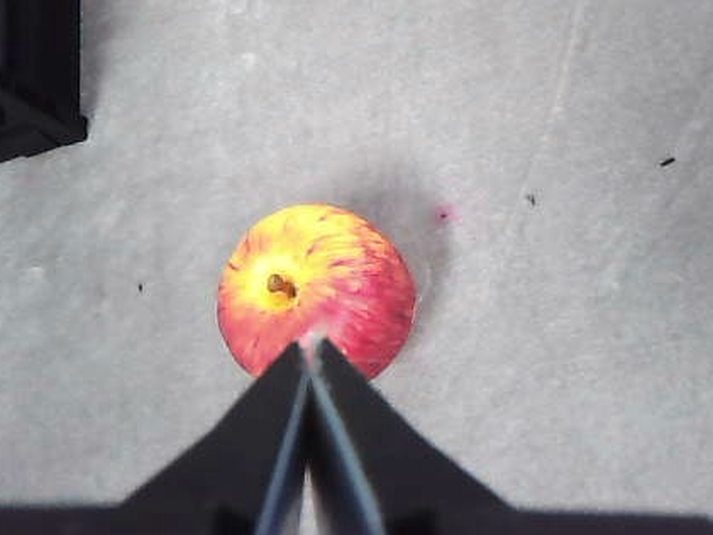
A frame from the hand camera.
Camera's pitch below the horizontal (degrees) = 64°
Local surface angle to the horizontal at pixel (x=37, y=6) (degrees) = 89°
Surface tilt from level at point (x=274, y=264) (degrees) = 13°
